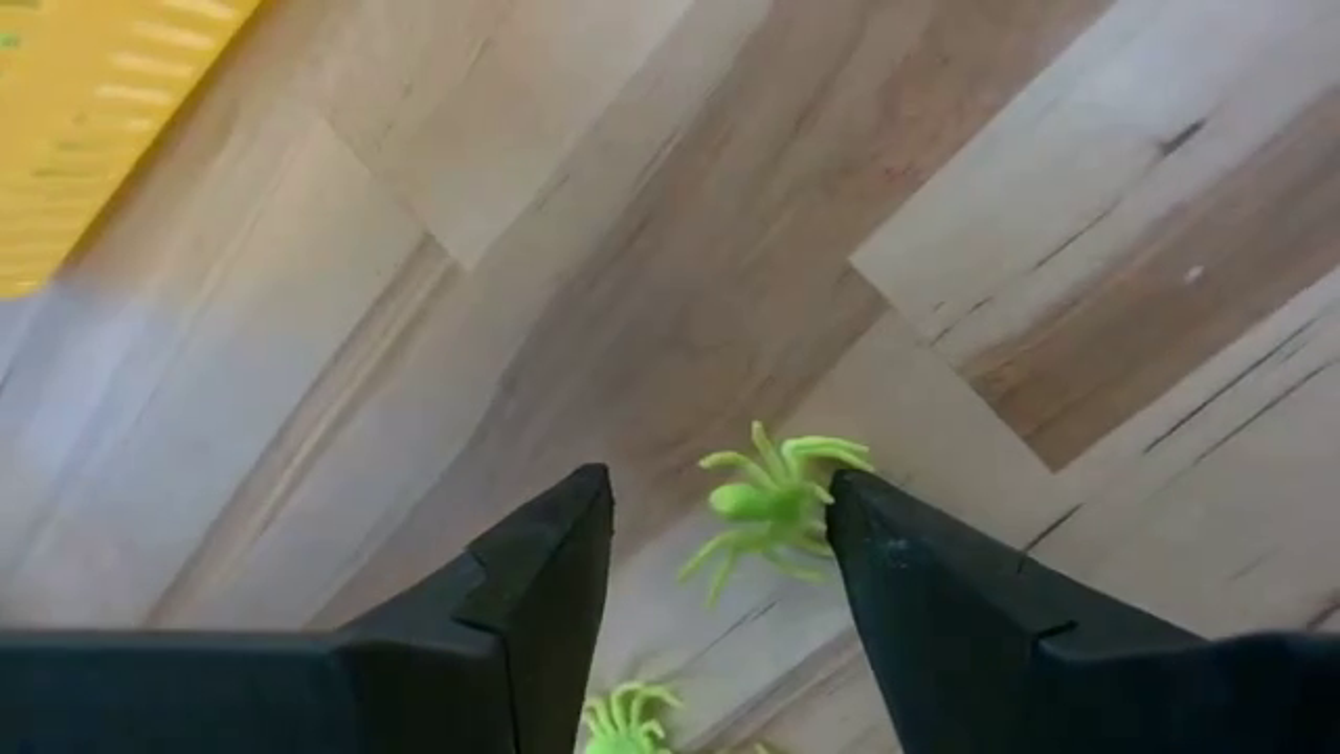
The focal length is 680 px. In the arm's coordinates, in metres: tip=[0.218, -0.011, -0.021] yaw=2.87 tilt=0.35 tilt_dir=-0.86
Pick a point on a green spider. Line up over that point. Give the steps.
Green spider: pixel (773, 503)
Spot straight below the gripper: (737, 501)
Error right in the image ≈ 0.006 m
Error up in the image ≈ 0.002 m
Image right, in the arm's axes = (cos(yaw), sin(yaw)) = (cos(2.87), sin(2.87)) = (-0.963, 0.268)
Image up, in the arm's axes = (-sin(yaw), cos(yaw)) = (-0.268, -0.963)
Move = error right * image right + error up * image up = 0.006 * (-0.963, 0.268) + 0.002 * (-0.268, -0.963) = (-0.006, 0.000) m
New position = tip + move = (0.218, -0.011) + (-0.006, 0.000) = (0.212, -0.011) m
Distance to move = sqrt((-0.006)^2 + 0.000^2) = 0.006 m
Lined up before moving (within 0.02 m)? 0.006 < 0.02, so yes
